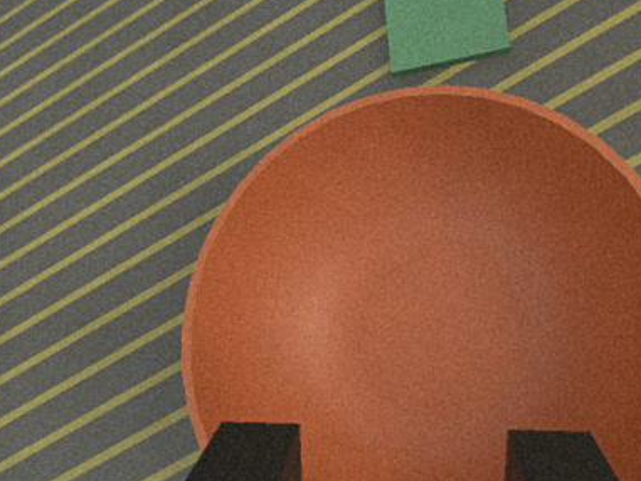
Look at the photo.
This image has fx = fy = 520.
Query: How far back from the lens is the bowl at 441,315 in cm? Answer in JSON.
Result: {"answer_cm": 18.0}
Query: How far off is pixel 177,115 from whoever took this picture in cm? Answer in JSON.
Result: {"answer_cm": 25.3}
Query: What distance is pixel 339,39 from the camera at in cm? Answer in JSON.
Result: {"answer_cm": 23.3}
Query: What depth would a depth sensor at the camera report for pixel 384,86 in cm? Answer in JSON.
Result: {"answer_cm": 21.9}
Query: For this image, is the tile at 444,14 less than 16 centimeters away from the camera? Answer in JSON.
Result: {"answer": false}
